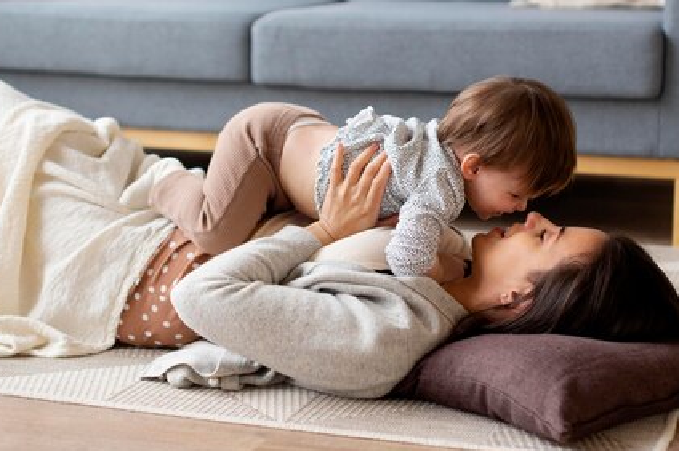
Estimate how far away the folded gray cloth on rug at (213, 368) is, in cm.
222.7
